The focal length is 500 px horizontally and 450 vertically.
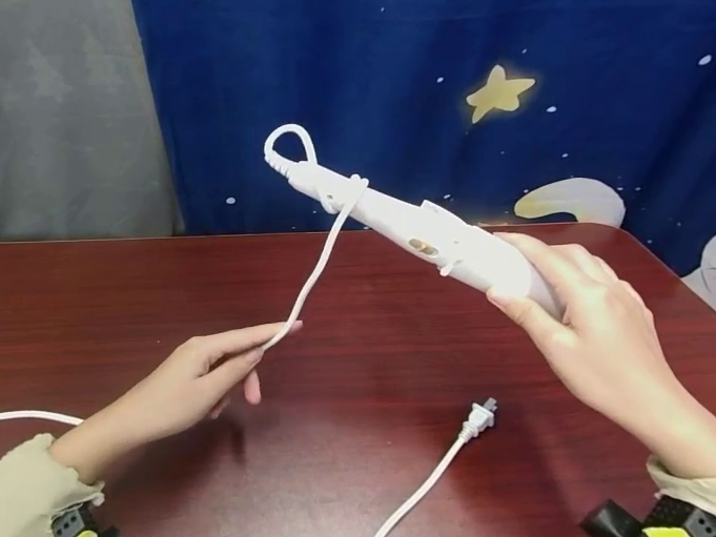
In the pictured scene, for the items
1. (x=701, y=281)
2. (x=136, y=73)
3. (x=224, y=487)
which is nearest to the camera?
(x=224, y=487)

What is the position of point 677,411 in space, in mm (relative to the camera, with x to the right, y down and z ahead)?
(163, 81, 306)

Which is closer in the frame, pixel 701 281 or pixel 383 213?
pixel 383 213

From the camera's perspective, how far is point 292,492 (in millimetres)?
406

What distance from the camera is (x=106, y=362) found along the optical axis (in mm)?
462

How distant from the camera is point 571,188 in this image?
703 mm

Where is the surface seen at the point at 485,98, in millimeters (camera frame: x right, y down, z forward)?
(137, -209, 572)

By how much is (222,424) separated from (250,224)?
0.974ft

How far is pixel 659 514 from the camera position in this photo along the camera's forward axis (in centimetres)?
31.2

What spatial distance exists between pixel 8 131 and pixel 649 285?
2.542ft

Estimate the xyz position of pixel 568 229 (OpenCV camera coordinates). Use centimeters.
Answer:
(28.4, -6.2, 75.4)

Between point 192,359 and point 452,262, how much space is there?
0.191 meters

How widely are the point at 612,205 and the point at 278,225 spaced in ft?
1.453

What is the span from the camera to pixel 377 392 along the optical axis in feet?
1.605

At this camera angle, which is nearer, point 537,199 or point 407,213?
point 407,213

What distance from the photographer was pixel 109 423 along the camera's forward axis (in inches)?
11.71

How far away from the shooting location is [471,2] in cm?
47.8

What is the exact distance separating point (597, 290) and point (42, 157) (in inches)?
22.13

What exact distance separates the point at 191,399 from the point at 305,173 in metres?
0.188

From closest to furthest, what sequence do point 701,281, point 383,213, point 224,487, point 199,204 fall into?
1. point 383,213
2. point 224,487
3. point 199,204
4. point 701,281

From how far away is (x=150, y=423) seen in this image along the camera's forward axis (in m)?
0.308

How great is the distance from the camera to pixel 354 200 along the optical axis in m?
0.330

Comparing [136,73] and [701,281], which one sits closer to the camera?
[136,73]
